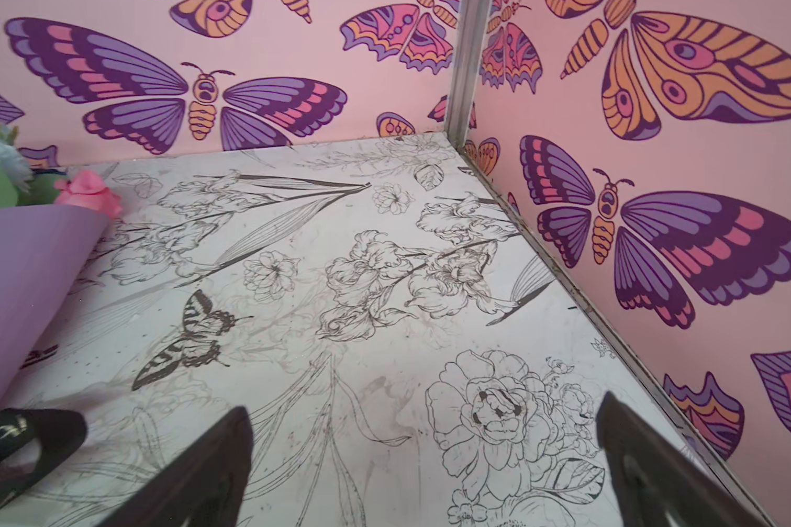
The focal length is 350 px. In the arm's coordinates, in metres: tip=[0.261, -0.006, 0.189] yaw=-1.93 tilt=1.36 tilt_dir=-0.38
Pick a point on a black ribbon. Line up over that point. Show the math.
Black ribbon: pixel (56, 427)
Where the gripper would land: below the picture
Gap right in the picture ≈ -0.200 m
Gap up in the picture ≈ 0.050 m
Picture right, in the arm's axes = (cos(yaw), sin(yaw)) = (cos(-1.93), sin(-1.93)) = (-0.352, -0.936)
Picture up, in the arm's axes = (-sin(yaw), cos(yaw)) = (0.936, -0.352)
Move = gap right × picture right + gap up × picture up = -0.200 × (-0.352, -0.936) + 0.050 × (0.936, -0.352) = (0.117, 0.170) m
Target = tip + move = (0.261, -0.006) + (0.117, 0.170) = (0.378, 0.164) m
Distance to move = √(0.117² + 0.170²) = 0.206 m
Lined up already (within 0.02 m)? 0.206 ≥ 0.02, so no
